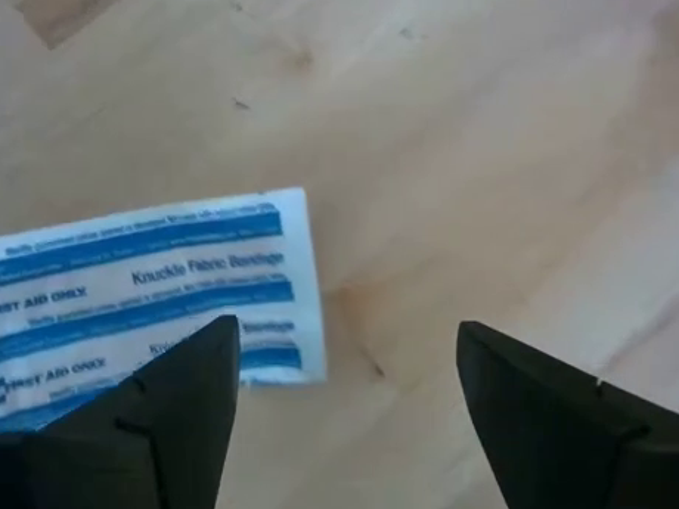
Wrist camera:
> How far does the point at 169,441 lie from the point of view of this shot?
roughly 2.5 inches
> how far away is the point at 620,400 from the camera in this shot
roughly 2.8 inches
> Which lies at the greater depth: the point at 591,177 or the point at 473,413?
the point at 591,177
> How far away from the viewer does the point at 219,289 sit?
roughly 4.7 inches
> how far is the point at 620,400 from the point at 591,177 in real life
roughly 4.2 inches
